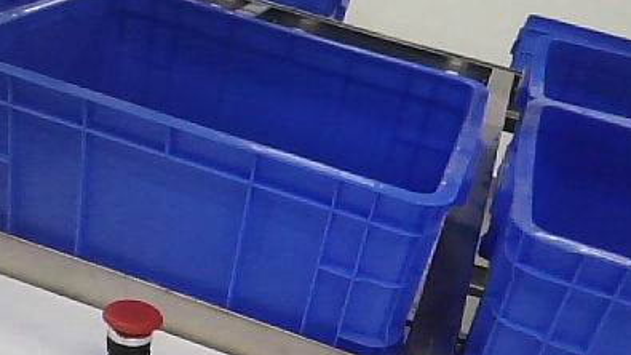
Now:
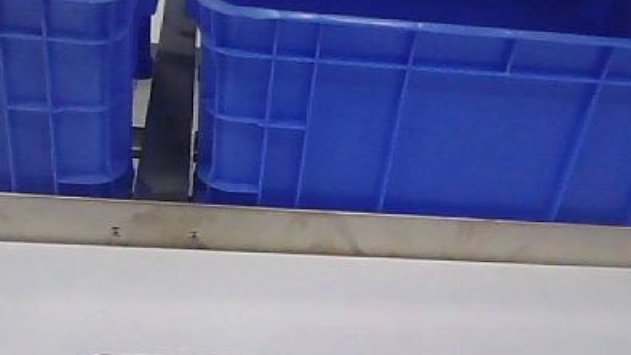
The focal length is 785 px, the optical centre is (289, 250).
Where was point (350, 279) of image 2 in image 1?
out of view
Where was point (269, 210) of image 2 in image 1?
out of view
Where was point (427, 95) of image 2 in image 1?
out of view
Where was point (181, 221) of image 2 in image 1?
out of view
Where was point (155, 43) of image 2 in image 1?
hidden
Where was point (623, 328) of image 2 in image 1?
out of view
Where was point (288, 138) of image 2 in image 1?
out of view
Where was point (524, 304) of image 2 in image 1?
out of view
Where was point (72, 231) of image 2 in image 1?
out of view
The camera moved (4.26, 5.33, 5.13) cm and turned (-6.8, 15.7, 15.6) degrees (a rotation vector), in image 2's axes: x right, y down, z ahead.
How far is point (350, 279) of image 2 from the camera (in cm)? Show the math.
Same point in image 1: out of view, so can't triangulate
Depth by eye ~ 56.7 cm
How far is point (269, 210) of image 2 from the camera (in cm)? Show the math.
Same point in image 1: out of view, so can't triangulate
Depth by eye ~ 58.1 cm
